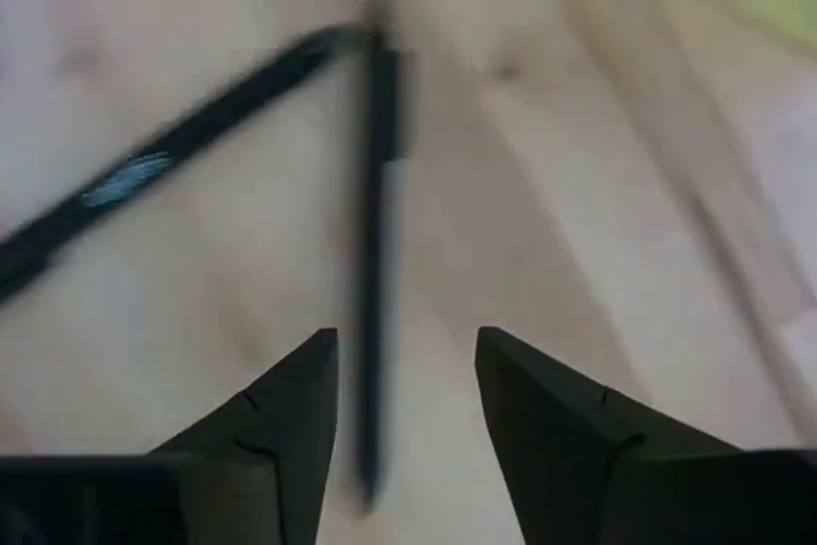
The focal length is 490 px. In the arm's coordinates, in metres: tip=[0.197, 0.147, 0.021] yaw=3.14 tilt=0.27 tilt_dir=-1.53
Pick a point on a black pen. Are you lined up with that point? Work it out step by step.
Black pen: pixel (8, 267)
Spot straight below the gripper: (408, 325)
Error right in the image ≈ -0.114 m
Error up in the image ≈ 0.018 m
Image right, in the arm's axes = (cos(yaw), sin(yaw)) = (cos(3.14), sin(3.14)) = (-1.000, 0.002)
Image up, in the arm's axes = (-sin(yaw), cos(yaw)) = (-0.002, -1.000)
Move = error right * image right + error up * image up = -0.114 * (-1.000, 0.002) + 0.018 * (-0.002, -1.000) = (0.114, -0.018) m
New position = tip + move = (0.197, 0.147) + (0.114, -0.018) = (0.311, 0.129) m
Length of the move = sqrt(0.114^2 + (-0.018)^2) = 0.115 m
Lined up (within 0.02 m)? 0.115 >= 0.02, so no
